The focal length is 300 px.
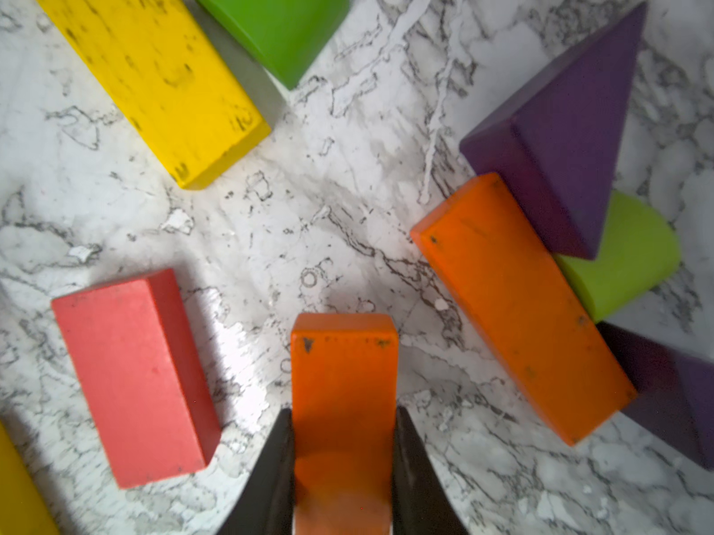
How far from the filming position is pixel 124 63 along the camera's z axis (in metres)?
0.074

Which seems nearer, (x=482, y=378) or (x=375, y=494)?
(x=375, y=494)

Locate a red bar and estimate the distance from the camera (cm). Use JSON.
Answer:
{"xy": [133, 375], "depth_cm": 8.8}

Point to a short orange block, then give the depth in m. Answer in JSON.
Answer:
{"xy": [345, 371], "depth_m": 0.080}

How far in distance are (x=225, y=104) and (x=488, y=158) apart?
7.5 centimetres

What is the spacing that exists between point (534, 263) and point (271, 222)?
8.4 cm

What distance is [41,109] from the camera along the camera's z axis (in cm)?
8.5

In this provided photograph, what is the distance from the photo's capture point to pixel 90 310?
0.083 metres

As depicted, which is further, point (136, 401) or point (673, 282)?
point (673, 282)

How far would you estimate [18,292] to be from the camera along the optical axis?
0.093m

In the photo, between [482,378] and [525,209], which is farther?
[482,378]

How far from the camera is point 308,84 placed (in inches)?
3.65

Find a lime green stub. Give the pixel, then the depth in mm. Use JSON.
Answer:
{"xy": [624, 259], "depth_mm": 95}

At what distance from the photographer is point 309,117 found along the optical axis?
94 millimetres

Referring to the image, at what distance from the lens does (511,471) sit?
0.407 feet

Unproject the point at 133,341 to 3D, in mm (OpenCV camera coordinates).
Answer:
(-66, 20, 86)

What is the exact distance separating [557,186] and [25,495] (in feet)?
0.624

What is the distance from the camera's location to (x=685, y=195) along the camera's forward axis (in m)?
0.113

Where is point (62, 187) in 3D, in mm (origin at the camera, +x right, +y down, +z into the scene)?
(-93, -24, 90)

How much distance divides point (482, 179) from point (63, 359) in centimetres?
14.8
